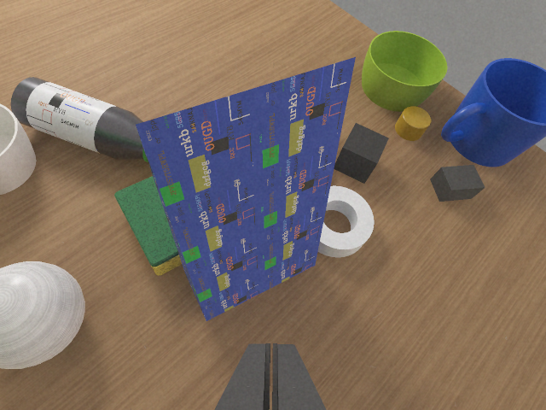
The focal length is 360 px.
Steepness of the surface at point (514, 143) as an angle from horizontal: 86 deg
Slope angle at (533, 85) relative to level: 87 deg
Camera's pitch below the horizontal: 61 deg
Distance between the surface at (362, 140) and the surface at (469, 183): 11 centimeters
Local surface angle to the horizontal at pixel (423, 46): 88 deg
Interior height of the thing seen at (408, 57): 4 centimeters
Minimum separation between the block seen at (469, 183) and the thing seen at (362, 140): 6 centimeters
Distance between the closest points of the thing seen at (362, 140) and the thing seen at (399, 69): 7 centimeters
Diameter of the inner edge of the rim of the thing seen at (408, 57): 8 centimeters
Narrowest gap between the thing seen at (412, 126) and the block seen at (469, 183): 5 centimeters
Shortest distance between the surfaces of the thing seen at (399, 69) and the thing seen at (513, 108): 3 centimeters
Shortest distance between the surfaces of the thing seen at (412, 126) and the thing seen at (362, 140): 5 centimeters
